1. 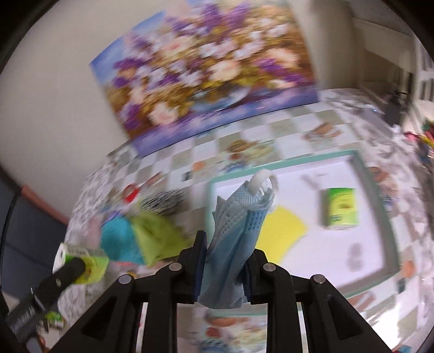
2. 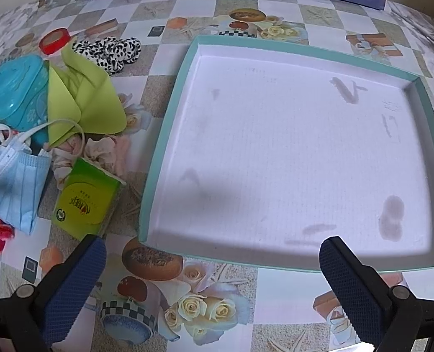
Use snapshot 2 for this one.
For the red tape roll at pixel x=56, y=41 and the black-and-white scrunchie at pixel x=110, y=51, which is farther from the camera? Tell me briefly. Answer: the red tape roll
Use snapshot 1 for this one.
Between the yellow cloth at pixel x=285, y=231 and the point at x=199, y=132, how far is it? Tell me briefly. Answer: Roughly 36.1 cm in a straight line.
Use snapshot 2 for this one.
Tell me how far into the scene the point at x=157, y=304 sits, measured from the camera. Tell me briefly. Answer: Depth: 18.8 cm.
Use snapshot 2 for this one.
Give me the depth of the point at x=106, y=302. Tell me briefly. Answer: Looks like 18.8 cm.
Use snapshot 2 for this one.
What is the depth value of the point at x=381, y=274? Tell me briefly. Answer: Depth: 18.6 cm.
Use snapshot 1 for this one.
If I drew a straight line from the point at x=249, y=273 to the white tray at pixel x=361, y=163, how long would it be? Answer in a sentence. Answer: They're about 29.8 cm apart.
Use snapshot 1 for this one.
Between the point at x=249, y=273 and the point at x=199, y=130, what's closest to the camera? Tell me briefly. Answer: Should be the point at x=249, y=273.
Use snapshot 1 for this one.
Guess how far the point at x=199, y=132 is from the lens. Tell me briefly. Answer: Around 45.3 cm.
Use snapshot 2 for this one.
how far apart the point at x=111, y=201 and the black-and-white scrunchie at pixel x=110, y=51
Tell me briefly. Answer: About 18.5 cm, straight-line.
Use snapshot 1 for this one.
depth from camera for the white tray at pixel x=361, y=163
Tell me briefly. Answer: Roughly 22.0 cm.
